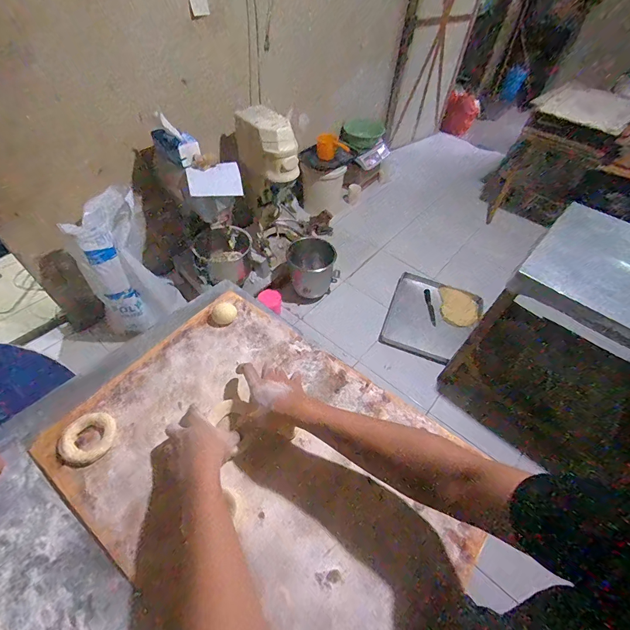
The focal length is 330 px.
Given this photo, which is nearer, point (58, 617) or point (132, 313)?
point (58, 617)

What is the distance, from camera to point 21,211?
4.600ft

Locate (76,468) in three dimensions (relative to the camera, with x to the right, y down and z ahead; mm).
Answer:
(-364, 234, 504)

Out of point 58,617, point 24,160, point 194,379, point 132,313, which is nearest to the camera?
point 58,617

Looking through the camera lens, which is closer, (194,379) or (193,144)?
(194,379)

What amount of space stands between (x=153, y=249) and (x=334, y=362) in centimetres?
138.2

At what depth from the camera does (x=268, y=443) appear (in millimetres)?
536

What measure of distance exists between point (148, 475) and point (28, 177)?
151.5cm

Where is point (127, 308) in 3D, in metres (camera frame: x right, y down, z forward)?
(-0.913, -0.033, 1.615)

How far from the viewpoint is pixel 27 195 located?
139.4cm

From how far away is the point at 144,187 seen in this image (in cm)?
156.2

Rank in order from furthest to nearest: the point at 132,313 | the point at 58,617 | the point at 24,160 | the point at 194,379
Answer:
the point at 132,313
the point at 24,160
the point at 194,379
the point at 58,617

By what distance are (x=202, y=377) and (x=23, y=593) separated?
1.129ft

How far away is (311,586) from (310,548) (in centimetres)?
4.0

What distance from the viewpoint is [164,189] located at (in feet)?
5.087

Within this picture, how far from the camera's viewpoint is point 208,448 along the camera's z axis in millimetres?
446

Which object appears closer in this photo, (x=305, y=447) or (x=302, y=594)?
(x=302, y=594)

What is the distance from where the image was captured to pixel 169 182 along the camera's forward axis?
58.85 inches

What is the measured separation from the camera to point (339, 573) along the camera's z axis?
435 mm

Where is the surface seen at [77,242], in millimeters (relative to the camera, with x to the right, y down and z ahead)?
(-969, -295, 1351)

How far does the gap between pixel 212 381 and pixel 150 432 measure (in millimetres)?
126

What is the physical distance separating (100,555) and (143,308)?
1.410m

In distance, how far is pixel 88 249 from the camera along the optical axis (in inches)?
53.95
